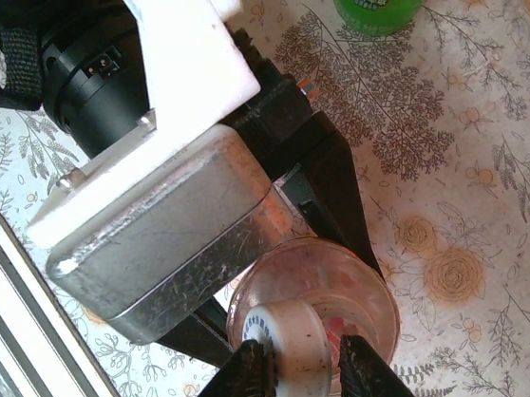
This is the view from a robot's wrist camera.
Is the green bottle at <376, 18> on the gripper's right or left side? Right
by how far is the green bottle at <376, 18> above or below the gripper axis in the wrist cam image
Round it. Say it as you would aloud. Nine centimetres up
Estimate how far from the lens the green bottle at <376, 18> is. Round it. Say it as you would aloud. Twenty-five centimetres
